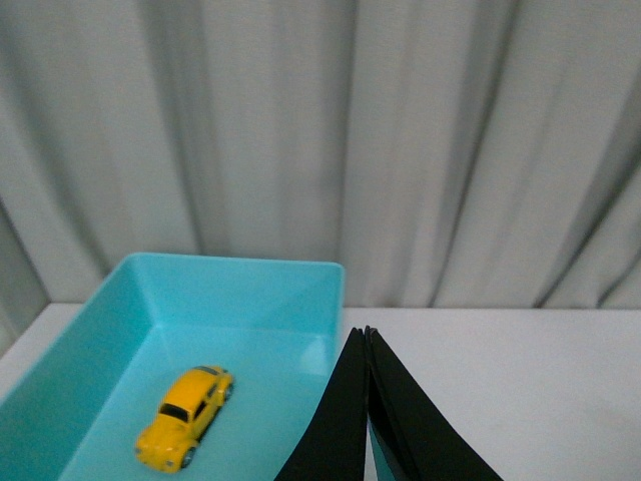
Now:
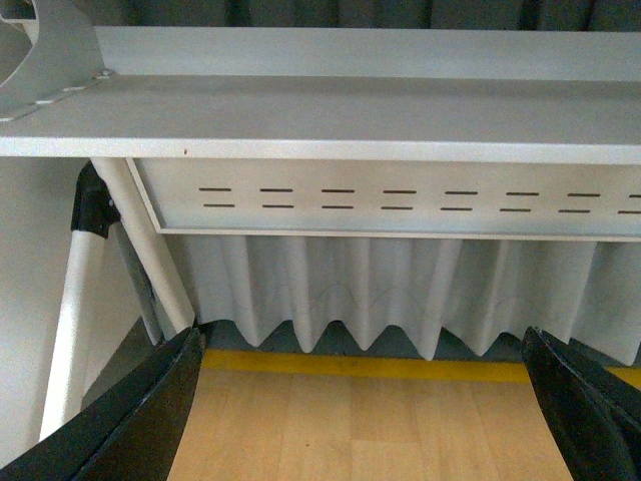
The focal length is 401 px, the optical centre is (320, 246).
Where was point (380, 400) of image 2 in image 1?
hidden
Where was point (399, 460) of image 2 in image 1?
out of view
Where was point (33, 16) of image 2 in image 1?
out of view
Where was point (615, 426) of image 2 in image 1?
on the gripper
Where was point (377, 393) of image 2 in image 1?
hidden
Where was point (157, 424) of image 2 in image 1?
on the gripper
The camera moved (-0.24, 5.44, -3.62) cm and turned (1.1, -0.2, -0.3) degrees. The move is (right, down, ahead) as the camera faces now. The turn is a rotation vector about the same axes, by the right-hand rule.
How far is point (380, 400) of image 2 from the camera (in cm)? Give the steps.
Same point in image 1: hidden, so can't triangulate
Depth ≈ 76.6 cm
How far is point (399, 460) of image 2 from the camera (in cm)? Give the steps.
Same point in image 1: out of view, so can't triangulate
Depth ≈ 66.0 cm
